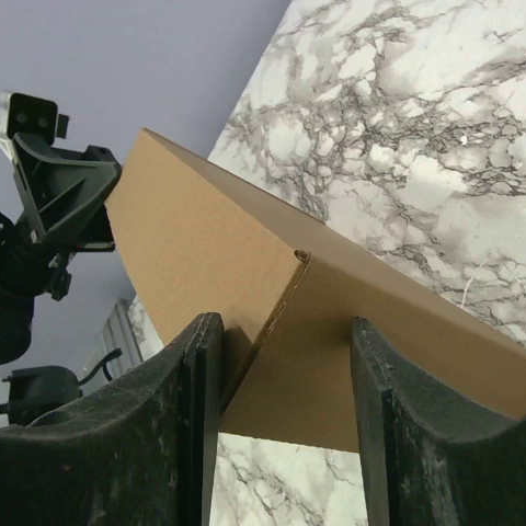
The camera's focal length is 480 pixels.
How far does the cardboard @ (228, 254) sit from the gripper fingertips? 0.033 meters
